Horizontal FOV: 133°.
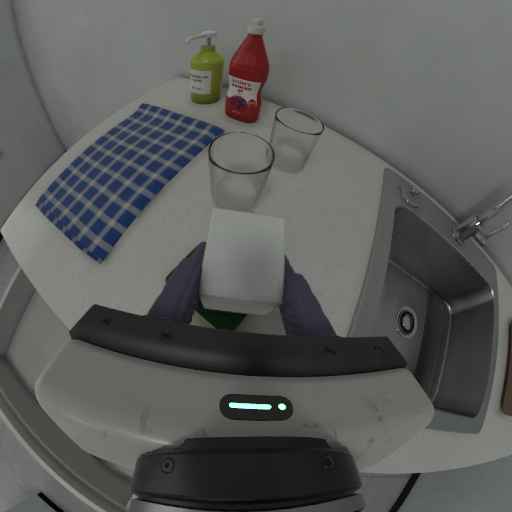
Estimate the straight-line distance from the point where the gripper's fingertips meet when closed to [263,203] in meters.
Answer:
0.147

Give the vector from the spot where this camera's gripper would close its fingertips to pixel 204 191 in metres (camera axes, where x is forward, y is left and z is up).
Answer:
(0.111, 0.064, 0.101)

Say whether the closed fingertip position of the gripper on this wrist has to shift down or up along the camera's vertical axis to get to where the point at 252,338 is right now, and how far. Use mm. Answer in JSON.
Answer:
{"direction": "down", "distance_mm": 26}

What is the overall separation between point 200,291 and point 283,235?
0.075m

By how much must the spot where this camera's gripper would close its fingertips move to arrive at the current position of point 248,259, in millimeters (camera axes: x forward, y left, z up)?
(-51, -8, 0)

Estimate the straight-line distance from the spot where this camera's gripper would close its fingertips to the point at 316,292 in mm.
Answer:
130

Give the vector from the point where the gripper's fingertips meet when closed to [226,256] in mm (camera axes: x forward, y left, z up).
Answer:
(-53, 7, 3)

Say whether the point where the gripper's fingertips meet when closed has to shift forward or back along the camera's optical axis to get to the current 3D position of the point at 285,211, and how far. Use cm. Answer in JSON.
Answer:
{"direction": "forward", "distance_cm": 12.0}

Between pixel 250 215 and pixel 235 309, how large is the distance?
80mm

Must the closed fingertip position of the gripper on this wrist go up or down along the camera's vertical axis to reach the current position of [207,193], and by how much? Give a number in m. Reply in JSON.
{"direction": "up", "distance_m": 0.097}

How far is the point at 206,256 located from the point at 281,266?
54mm

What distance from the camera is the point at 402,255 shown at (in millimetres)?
501

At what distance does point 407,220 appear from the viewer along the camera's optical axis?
0.418 meters

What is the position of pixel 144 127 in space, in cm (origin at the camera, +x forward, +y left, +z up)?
(35.9, 22.9, 26.4)

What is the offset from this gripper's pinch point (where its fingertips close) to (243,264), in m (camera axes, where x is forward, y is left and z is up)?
(-0.053, -0.005, -0.003)

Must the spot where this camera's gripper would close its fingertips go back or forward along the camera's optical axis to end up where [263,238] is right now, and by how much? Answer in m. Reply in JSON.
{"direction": "back", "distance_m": 0.043}

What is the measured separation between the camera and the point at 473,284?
41.4cm

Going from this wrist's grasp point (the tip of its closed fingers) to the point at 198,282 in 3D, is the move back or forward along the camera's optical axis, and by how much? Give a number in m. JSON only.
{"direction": "back", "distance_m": 0.068}

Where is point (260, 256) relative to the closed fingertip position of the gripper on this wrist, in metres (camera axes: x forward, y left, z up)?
(-0.049, -0.017, 0.003)

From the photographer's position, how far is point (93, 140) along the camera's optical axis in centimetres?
33.5
